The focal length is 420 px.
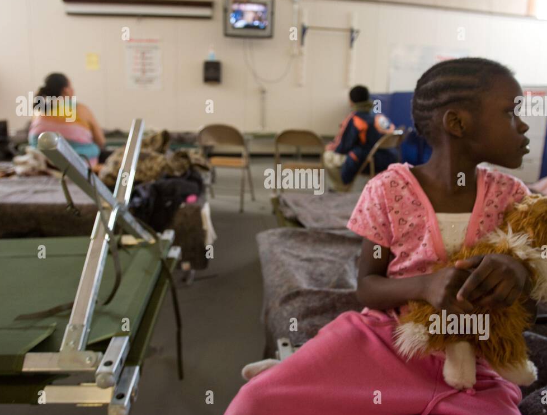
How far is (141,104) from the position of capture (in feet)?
20.6

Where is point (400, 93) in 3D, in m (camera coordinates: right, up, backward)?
(1.62, 1.45, -5.26)

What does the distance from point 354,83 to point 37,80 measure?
15.1 feet

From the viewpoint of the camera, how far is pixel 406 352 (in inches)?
27.5

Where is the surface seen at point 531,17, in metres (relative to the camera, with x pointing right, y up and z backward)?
(3.63, 2.67, -5.72)

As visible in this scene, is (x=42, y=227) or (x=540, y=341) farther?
(x=42, y=227)

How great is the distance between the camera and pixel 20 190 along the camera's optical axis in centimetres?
223

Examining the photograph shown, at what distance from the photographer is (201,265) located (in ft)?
7.17

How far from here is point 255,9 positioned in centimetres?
603

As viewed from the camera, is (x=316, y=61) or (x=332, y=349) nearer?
(x=332, y=349)

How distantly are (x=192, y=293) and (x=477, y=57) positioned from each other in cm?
175

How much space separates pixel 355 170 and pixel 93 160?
1.87m

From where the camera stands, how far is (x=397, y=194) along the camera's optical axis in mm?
802

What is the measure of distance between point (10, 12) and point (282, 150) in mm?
4142

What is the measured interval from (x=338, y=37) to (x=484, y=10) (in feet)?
7.13

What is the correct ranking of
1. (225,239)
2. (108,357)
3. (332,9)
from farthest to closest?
(332,9)
(225,239)
(108,357)

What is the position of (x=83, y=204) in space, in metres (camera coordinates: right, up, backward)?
(-0.88, 0.01, -2.00)

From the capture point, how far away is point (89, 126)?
328 centimetres

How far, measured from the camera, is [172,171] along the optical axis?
8.14 feet

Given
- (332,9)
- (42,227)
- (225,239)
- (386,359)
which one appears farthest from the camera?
(332,9)

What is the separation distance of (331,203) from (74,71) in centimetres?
526

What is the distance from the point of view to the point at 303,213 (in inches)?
84.1

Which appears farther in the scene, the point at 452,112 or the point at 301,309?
the point at 301,309
